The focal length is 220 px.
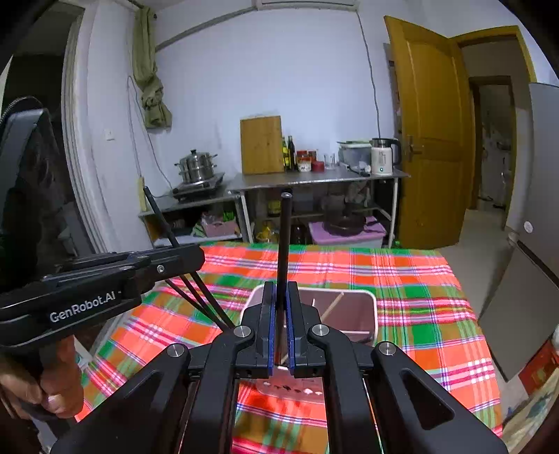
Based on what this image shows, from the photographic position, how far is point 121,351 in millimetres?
307

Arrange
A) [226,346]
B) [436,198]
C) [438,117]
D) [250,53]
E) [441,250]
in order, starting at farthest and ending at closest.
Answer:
[441,250] → [436,198] → [250,53] → [438,117] → [226,346]

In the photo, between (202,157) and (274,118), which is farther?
(274,118)

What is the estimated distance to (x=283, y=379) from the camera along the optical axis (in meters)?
0.21

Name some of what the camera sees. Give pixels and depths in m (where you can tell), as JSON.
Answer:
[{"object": "white-rimmed container", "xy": [372, 315], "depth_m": 0.209}, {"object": "black chopstick", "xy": [285, 238]}]

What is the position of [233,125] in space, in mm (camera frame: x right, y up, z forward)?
(-347, 852, 1499)

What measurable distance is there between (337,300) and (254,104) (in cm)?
161.9

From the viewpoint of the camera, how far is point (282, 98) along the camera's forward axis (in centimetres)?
140.9

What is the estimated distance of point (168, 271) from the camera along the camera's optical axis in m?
0.12

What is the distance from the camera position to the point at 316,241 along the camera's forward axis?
1.41 meters

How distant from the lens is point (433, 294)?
1.139ft

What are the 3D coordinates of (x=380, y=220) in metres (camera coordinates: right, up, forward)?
(0.785, 0.107, 1.512)

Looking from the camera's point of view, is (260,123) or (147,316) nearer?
(147,316)

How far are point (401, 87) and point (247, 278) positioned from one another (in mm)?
1548

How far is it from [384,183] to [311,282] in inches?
54.18

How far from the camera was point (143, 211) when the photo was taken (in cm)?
129.1

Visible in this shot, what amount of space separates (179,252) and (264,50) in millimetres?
1806

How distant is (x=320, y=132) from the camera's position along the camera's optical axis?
1.52 metres
